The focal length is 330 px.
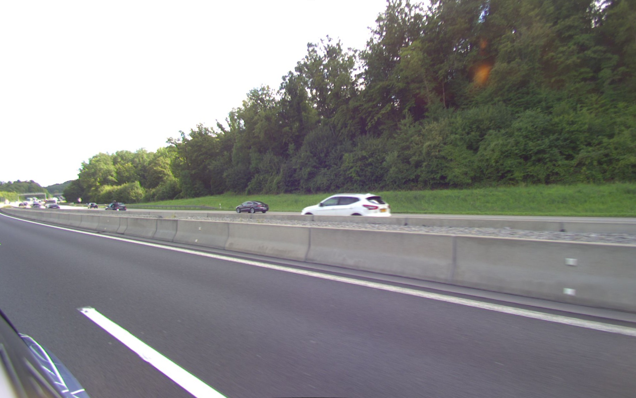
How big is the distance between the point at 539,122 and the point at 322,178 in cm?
2987

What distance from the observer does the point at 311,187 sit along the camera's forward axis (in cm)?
5610

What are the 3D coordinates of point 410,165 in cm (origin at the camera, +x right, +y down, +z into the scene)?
(1361, -438, 4594)

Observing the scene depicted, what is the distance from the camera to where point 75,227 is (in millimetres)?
22714

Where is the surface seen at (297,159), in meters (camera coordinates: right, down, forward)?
(-3.04, -7.12, 63.64)

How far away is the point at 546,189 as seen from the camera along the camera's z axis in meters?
30.0

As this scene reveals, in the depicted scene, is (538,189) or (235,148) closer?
(538,189)

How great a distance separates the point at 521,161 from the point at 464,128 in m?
7.71

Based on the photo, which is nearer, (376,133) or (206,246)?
(206,246)

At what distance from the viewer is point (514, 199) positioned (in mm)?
29542

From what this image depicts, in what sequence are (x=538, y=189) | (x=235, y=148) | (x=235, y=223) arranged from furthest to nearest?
(x=235, y=148), (x=538, y=189), (x=235, y=223)

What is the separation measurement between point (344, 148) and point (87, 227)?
128 feet

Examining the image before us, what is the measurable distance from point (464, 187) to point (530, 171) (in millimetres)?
6858

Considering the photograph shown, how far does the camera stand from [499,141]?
37.4 metres

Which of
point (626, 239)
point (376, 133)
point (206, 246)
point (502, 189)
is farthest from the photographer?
point (376, 133)

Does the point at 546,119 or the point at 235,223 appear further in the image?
the point at 546,119

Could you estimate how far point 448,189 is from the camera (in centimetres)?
4168

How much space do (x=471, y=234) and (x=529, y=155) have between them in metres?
38.3

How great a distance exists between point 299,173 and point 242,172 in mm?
19328

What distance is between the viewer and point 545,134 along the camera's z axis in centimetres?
3856

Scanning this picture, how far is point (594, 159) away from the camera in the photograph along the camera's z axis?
32401 mm

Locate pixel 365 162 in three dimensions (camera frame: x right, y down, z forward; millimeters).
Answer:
(7677, -5023, 48669)

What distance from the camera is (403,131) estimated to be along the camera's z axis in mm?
56061
